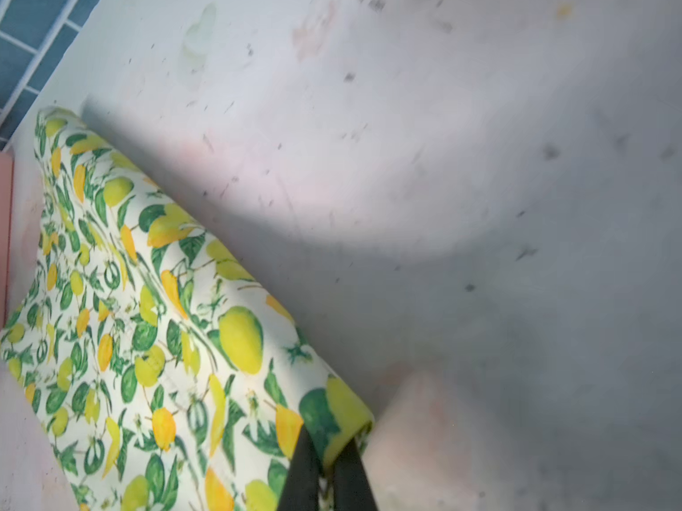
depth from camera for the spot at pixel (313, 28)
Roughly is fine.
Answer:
16cm
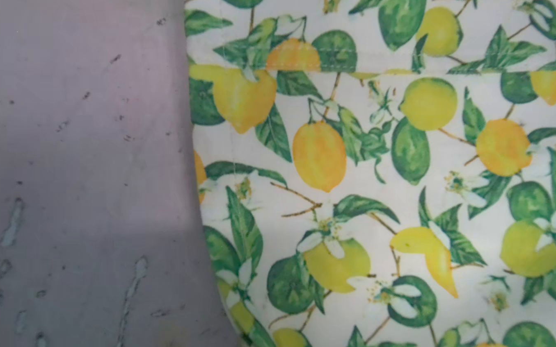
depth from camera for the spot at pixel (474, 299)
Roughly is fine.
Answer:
11cm
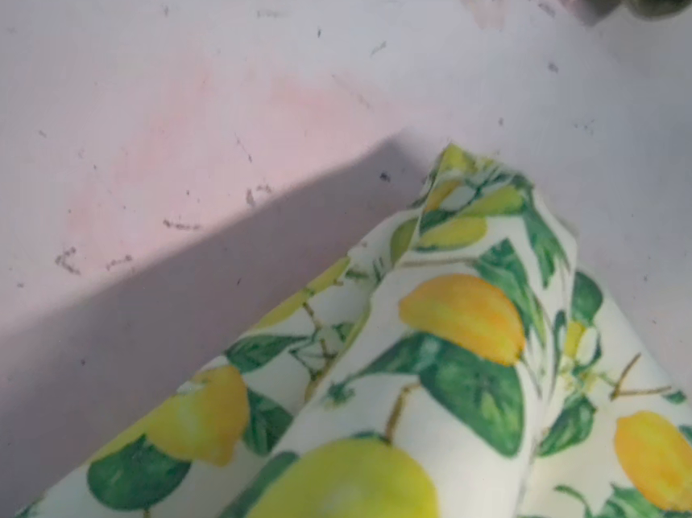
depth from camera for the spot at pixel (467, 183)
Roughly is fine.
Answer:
14cm
